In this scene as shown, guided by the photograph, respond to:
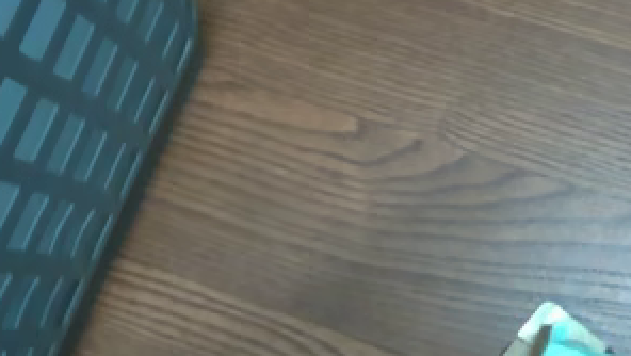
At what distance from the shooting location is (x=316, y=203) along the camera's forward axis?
16.40 inches

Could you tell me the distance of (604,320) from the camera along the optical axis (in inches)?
14.31

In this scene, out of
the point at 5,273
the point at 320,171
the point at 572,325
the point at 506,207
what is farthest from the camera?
the point at 320,171

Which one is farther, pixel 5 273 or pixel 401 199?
pixel 401 199

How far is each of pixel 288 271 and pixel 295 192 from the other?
0.047 metres

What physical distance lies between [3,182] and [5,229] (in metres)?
0.023

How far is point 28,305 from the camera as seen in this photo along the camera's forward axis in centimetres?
34.3

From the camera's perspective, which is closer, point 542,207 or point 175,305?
point 542,207

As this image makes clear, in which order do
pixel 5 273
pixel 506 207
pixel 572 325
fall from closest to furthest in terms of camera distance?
pixel 5 273 → pixel 572 325 → pixel 506 207

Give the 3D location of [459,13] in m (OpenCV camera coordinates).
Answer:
(0.089, -0.101, 0.422)

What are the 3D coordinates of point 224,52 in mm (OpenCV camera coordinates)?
(-53, -77, 450)

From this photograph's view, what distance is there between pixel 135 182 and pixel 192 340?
0.096 meters

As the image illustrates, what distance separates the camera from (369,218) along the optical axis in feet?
1.336

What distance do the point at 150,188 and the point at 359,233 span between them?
13.0cm

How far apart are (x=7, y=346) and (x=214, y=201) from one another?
0.448 feet

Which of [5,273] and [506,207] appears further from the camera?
[506,207]

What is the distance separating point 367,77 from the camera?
16.78 inches

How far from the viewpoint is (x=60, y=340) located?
0.389 metres

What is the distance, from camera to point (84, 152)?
0.336m

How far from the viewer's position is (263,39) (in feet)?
1.465

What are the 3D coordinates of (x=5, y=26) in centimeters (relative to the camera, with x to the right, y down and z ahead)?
(-10.3, -5.1, 26.3)

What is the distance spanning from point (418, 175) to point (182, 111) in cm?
15.1

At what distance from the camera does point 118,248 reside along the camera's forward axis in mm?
428
